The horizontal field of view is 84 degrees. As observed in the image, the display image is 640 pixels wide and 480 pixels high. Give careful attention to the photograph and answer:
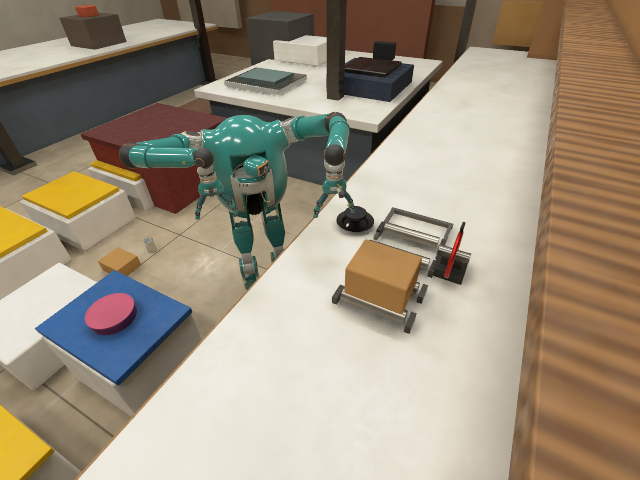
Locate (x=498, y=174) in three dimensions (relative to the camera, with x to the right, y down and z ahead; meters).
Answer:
(1.026, -0.376, 2.042)

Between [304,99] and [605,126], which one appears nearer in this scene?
[605,126]

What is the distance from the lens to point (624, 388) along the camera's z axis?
0.40 metres

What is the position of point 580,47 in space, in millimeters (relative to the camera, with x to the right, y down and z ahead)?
(1165, -861, 1590)

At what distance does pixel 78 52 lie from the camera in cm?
453.3

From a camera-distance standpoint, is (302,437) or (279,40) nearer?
(302,437)

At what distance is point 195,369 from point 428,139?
2025 millimetres

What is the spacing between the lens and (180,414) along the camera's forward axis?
103.1 centimetres

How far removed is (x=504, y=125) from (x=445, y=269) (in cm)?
171.3

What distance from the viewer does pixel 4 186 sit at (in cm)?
368.2

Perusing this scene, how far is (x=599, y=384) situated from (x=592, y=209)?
0.38 metres

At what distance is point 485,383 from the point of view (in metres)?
1.09

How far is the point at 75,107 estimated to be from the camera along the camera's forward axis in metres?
4.55

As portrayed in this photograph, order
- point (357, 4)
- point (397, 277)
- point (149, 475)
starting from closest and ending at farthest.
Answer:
point (149, 475) → point (397, 277) → point (357, 4)

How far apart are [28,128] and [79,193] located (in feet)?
6.94

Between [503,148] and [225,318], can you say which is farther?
[503,148]

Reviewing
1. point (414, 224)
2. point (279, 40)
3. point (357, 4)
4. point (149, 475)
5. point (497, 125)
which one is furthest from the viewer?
point (357, 4)

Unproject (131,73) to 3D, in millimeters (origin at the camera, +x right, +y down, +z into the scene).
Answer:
(-2684, -2371, 5061)

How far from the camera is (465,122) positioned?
103.14 inches

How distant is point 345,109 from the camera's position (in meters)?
3.07

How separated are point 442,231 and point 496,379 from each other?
72.9 centimetres

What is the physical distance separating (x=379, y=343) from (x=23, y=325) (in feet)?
6.65

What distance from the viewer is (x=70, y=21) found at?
4.55m
